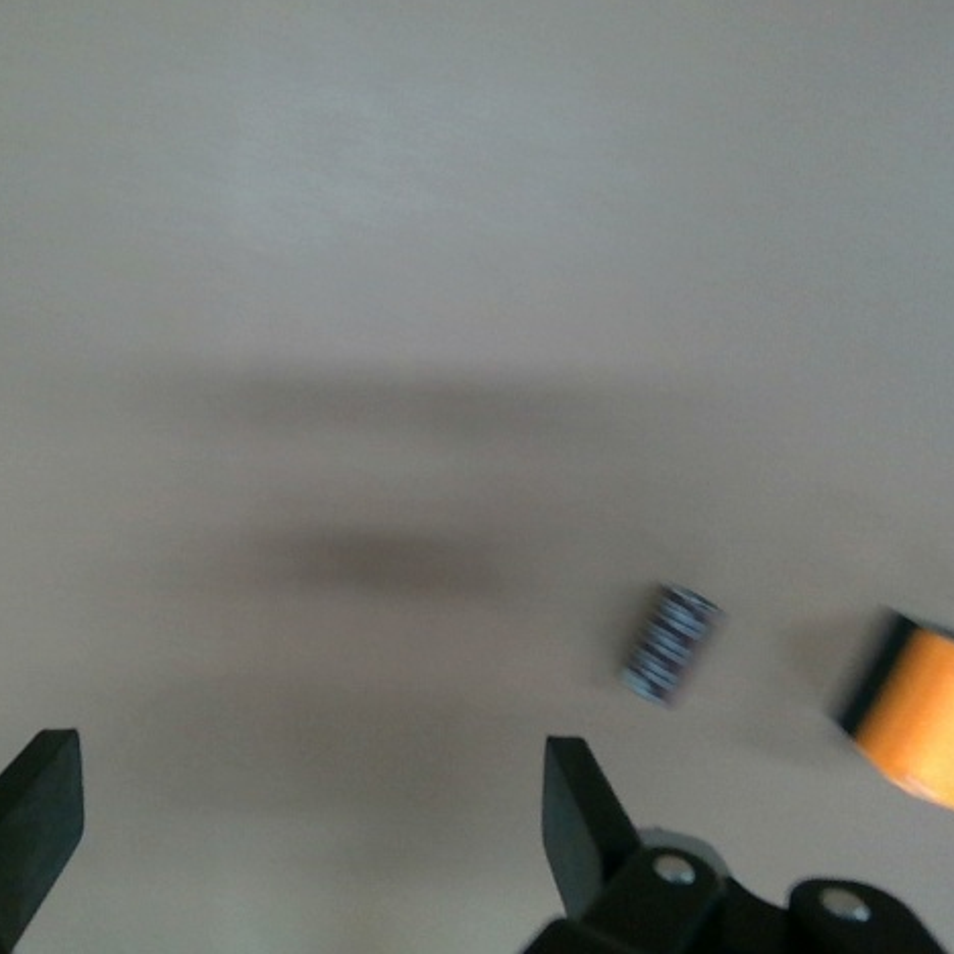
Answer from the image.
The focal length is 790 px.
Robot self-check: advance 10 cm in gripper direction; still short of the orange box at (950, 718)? Yep
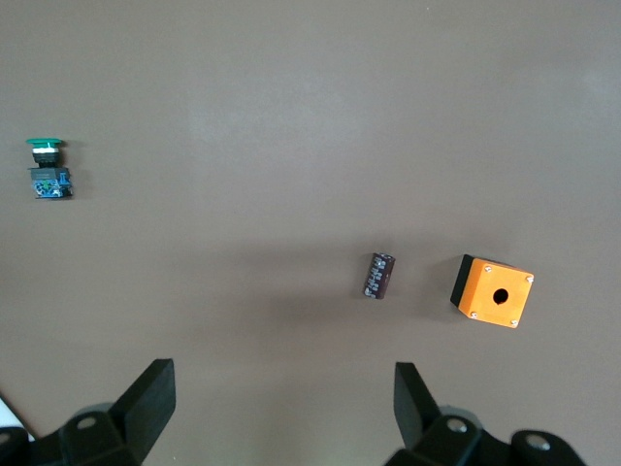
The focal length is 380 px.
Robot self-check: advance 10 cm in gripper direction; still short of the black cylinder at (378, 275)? Yep
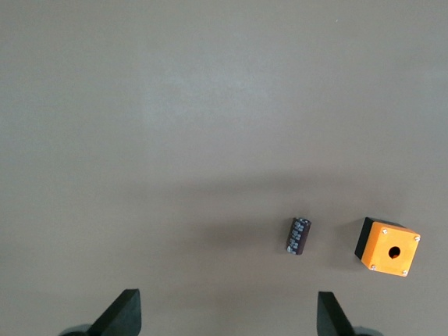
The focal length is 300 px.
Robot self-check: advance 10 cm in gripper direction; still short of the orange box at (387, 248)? Yep
